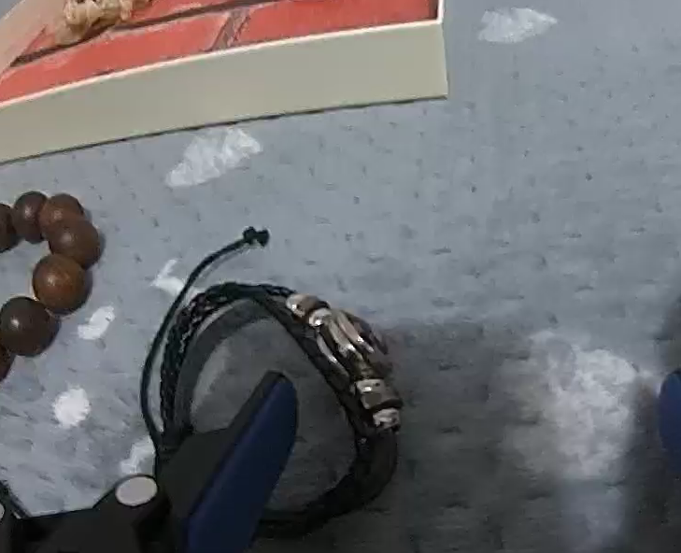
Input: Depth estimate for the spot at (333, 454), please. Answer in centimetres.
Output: Roughly 13 centimetres from the viewpoint.
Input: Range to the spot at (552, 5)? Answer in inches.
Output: I'd say 10 inches.
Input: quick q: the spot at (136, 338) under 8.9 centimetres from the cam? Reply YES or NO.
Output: NO.
